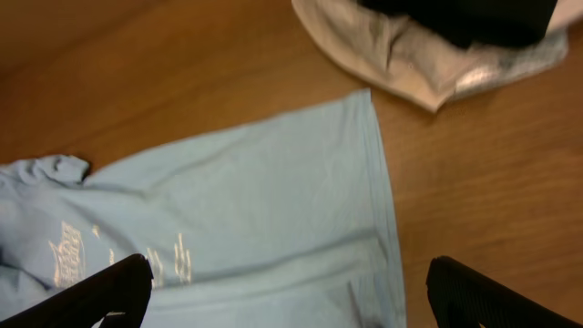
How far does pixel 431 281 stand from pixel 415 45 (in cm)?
23.4

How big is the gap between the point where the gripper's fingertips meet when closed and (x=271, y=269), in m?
0.277

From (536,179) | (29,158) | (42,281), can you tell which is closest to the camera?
(536,179)

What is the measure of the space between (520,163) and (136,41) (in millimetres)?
526

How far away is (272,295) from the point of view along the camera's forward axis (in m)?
0.351

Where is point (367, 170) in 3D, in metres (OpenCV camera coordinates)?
(0.091, 0.009, 0.342)

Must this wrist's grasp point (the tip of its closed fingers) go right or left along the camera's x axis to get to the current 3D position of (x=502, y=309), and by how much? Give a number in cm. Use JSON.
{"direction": "right", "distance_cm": 4.6}

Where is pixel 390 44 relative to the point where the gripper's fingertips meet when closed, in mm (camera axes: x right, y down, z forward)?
(93, -143, 174)

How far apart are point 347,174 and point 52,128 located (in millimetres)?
463

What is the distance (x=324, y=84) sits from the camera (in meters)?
0.366

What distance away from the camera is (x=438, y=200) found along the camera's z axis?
1.052 feet

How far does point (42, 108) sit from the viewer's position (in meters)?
0.472

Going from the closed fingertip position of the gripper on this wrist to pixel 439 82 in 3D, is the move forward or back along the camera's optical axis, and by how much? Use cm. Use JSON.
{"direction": "forward", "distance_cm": 16.9}

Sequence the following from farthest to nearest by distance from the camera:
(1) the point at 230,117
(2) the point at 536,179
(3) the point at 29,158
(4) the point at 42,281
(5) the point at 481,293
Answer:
(3) the point at 29,158
(4) the point at 42,281
(1) the point at 230,117
(2) the point at 536,179
(5) the point at 481,293

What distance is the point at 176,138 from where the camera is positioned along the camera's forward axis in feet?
1.335

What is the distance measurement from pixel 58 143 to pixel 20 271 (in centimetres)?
20.1

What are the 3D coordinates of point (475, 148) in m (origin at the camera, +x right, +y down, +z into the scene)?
(0.202, -0.015, 0.318)

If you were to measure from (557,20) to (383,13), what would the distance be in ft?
0.460

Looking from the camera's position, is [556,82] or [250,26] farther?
[250,26]

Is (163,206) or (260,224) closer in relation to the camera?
(260,224)

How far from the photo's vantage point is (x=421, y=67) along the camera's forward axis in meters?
0.276

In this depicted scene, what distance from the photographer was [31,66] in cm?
48.8

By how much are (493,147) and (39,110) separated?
0.646 m

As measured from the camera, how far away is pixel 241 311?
1.173 feet

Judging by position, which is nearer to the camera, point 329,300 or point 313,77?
point 329,300

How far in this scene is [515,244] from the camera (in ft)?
0.981

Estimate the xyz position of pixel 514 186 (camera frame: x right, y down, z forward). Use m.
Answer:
(0.235, 0.025, 0.305)
